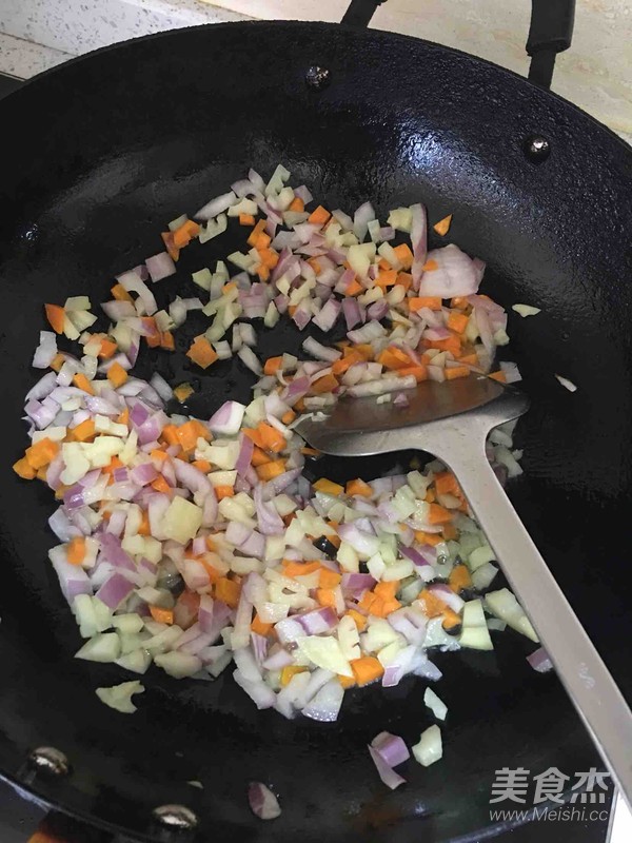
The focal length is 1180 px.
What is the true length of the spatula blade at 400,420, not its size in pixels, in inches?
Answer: Somewhere around 3.7 inches.
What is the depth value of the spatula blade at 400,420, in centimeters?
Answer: I'd estimate 48.9 centimeters.
